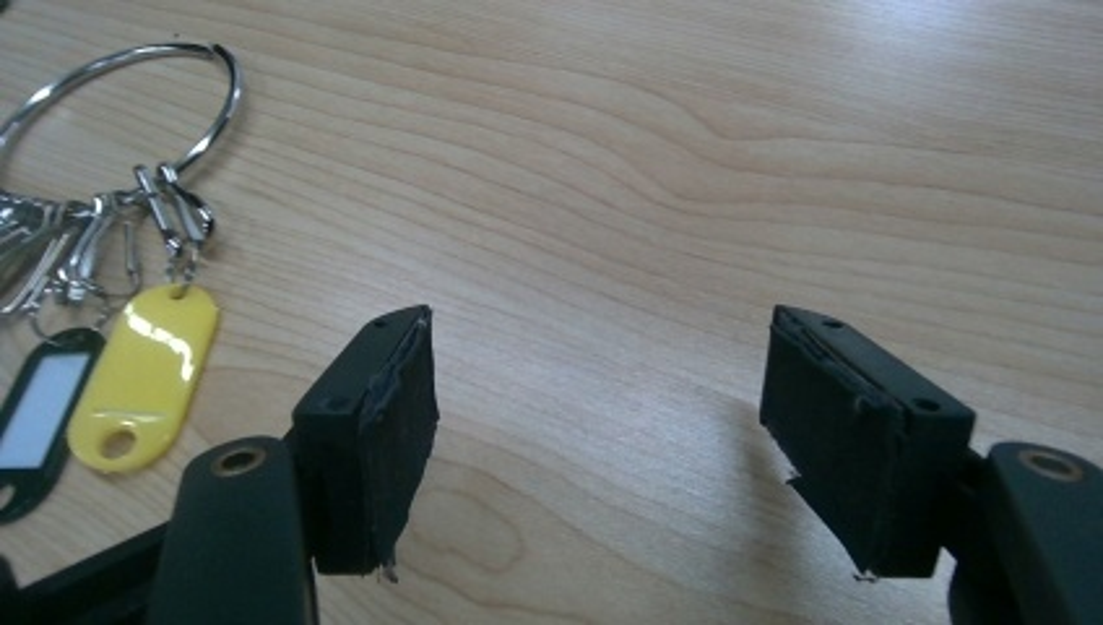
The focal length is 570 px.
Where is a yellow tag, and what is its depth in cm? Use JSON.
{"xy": [136, 399], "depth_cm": 12.9}
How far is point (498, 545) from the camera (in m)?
0.110
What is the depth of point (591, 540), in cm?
10.9
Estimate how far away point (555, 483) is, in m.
0.115
